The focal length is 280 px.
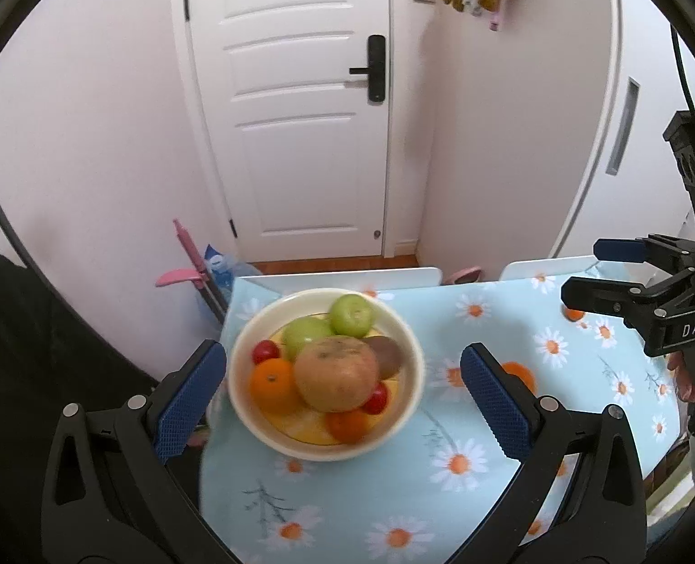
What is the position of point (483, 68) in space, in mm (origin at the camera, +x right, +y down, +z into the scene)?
(373, -567, 521)

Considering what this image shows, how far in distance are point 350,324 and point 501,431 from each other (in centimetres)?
22.2

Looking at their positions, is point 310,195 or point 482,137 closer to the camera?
point 482,137

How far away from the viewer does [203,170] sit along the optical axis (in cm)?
103.3

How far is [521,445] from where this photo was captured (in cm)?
6.0

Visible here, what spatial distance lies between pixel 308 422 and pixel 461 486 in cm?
17.0

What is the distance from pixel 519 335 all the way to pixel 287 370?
0.956ft

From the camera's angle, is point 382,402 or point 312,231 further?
point 312,231

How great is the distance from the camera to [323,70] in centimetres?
79.9

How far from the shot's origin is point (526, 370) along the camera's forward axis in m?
0.240

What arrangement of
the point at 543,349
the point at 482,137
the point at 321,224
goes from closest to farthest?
the point at 543,349 → the point at 482,137 → the point at 321,224

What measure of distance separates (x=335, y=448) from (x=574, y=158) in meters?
0.557

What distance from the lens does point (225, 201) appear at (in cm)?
118.0

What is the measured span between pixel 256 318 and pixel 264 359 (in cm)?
5.3

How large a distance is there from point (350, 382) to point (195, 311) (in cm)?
101.2

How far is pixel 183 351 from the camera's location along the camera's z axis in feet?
2.913

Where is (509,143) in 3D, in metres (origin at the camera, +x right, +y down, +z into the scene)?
(0.390, -0.322, 0.524)

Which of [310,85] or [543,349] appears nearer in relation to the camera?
[543,349]

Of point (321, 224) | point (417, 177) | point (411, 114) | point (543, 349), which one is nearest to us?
point (543, 349)

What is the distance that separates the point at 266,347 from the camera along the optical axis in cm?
28.4

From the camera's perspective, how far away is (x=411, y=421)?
0.258 metres

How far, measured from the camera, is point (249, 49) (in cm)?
70.1

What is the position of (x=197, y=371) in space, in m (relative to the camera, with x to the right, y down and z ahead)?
(-0.052, 0.032, 0.083)
